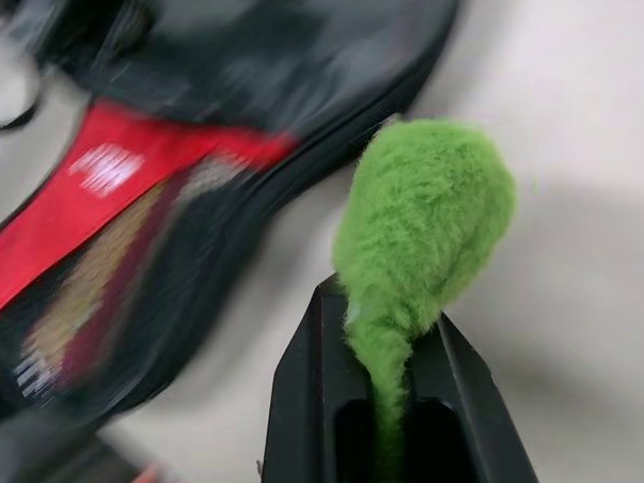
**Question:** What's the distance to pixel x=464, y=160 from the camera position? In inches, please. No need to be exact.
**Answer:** 3 in.

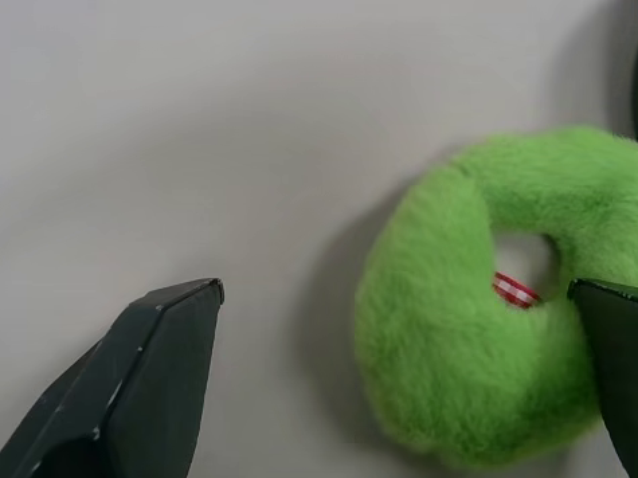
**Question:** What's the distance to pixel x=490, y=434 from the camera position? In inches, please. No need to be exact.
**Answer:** 3 in.

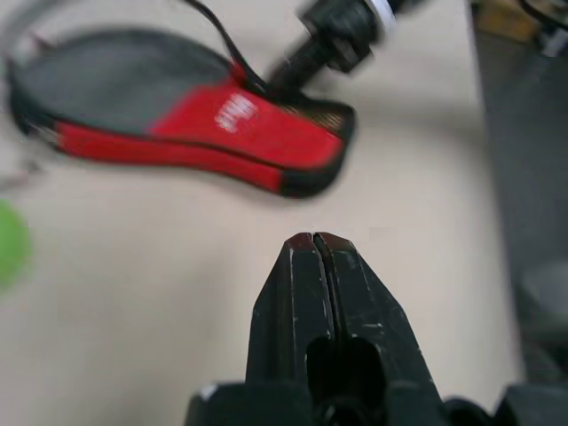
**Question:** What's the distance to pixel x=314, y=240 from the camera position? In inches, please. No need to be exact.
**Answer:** 3 in.

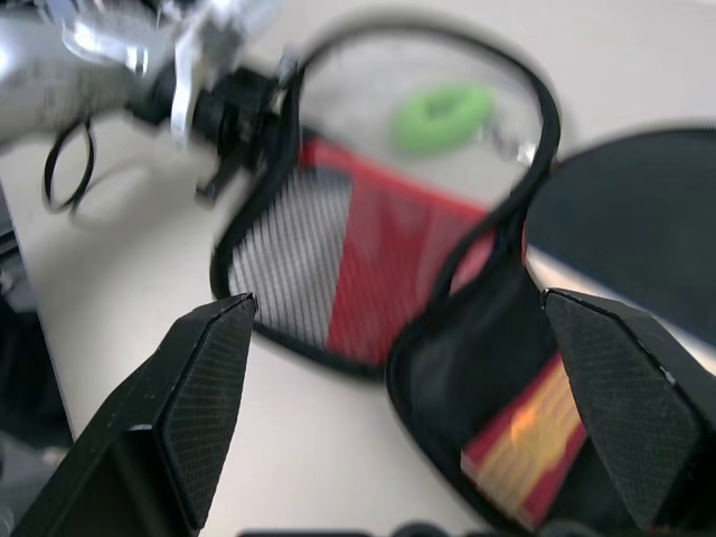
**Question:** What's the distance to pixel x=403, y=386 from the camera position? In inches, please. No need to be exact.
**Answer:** 8 in.

